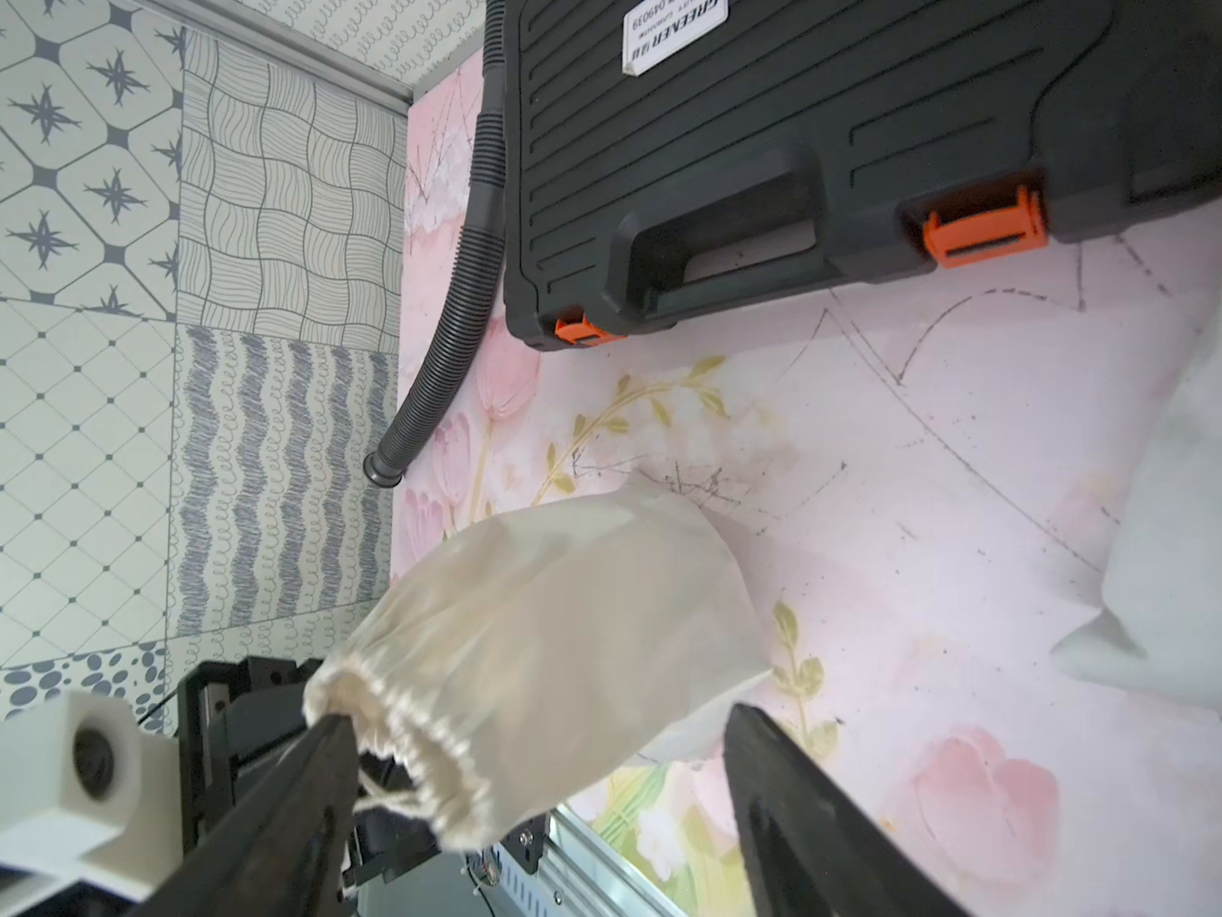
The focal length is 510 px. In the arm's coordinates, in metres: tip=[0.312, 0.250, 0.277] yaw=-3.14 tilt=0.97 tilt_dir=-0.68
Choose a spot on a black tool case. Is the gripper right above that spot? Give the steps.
Black tool case: at (856, 128)
Spot straight below the gripper: (916, 584)
Gap right in the image ≈ 0.005 m (measured parallel to the ground, though from here the point appears left of the landing spot)
Gap up in the image ≈ 0.190 m
Image right, in the arm's axes = (cos(yaw), sin(yaw)) = (cos(-3.14), sin(-3.14)) = (-1.000, -0.002)
Image up, in the arm's axes = (-sin(yaw), cos(yaw)) = (0.002, -1.000)
Move = gap right × image right + gap up × image up = 0.005 × (-1.000, -0.002) + 0.190 × (0.002, -1.000) = (-0.005, -0.190) m
Goal = tip + move = (0.312, 0.250) + (-0.005, -0.190) = (0.307, 0.060) m
Length of the move = √((-0.005)² + (-0.190)²) = 0.190 m
Lined up (within 0.02 m)? 0.190 ≥ 0.02, so no
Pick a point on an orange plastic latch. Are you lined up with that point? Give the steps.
Orange plastic latch: at (1009, 231)
Spot straight below the gripper: (916, 584)
Gap right in the image ≈ 0.049 m
Gap up in the image ≈ 0.141 m
Image right, in the arm's axes = (cos(yaw), sin(yaw)) = (cos(-3.14), sin(-3.14)) = (-1.000, -0.002)
Image up, in the arm's axes = (-sin(yaw), cos(yaw)) = (0.002, -1.000)
Move = gap right × image right + gap up × image up = 0.049 × (-1.000, -0.002) + 0.141 × (0.002, -1.000) = (-0.049, -0.141) m
Goal = tip + move = (0.312, 0.250) + (-0.049, -0.141) = (0.263, 0.109) m
Length of the move = √((-0.049)² + (-0.141)²) = 0.149 m
Lined up (within 0.02 m)? 0.149 ≥ 0.02, so no
